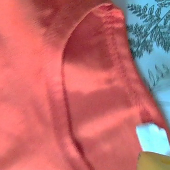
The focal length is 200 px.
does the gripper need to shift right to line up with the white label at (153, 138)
yes
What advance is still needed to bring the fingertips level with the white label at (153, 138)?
roughly 3.4 centimetres
